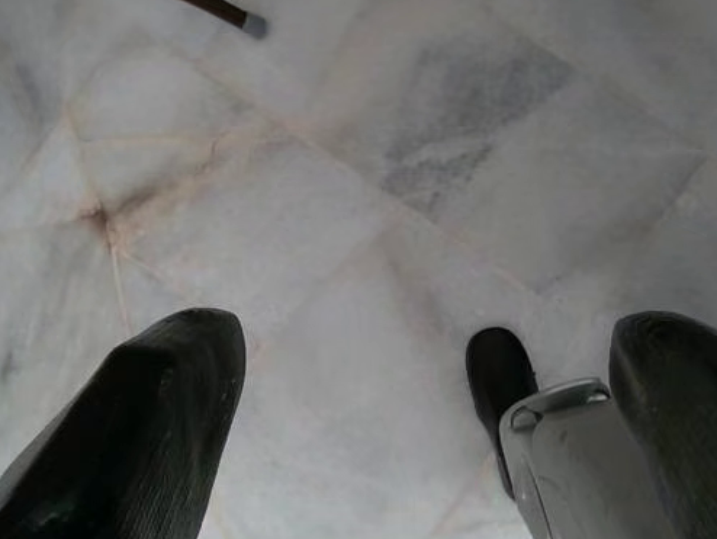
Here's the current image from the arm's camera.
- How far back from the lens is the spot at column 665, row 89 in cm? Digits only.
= 67.3
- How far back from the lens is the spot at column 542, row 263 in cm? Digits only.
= 66.4
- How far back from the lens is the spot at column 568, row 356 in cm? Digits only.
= 64.8
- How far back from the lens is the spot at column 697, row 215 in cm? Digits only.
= 65.2
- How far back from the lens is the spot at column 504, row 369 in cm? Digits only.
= 62.2
